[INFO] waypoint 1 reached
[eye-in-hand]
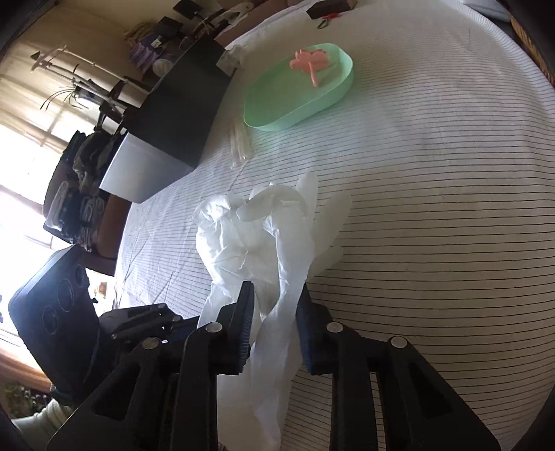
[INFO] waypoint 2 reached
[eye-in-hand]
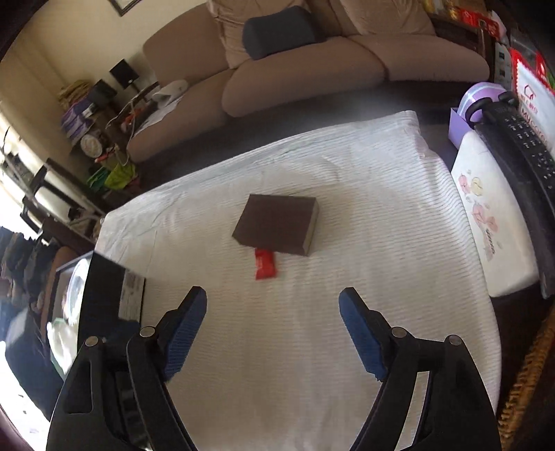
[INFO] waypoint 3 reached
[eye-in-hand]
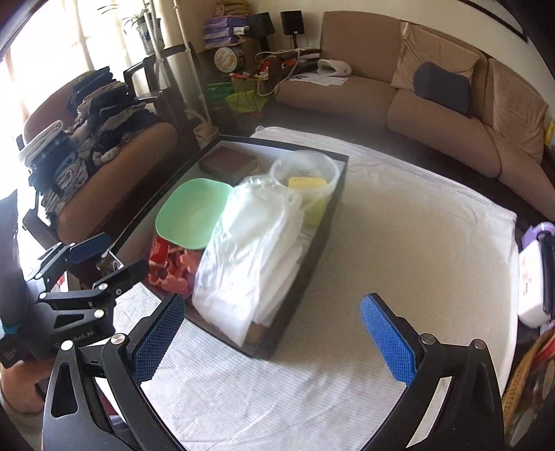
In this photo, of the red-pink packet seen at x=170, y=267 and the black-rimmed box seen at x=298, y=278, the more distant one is the red-pink packet.
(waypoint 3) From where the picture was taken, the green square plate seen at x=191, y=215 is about 0.332 metres away.
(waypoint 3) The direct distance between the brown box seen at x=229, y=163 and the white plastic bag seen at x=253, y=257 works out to 0.210 metres.
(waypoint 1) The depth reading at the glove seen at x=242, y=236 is 0.122 metres.
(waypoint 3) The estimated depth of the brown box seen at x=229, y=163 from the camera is 0.379 metres.
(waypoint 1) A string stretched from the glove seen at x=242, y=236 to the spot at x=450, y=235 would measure 0.121 metres.
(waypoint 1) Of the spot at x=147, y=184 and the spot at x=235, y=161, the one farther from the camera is the spot at x=147, y=184.
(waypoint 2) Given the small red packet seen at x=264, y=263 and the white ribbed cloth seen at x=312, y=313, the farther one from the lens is the small red packet.
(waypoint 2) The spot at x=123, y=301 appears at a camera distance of 0.264 metres.
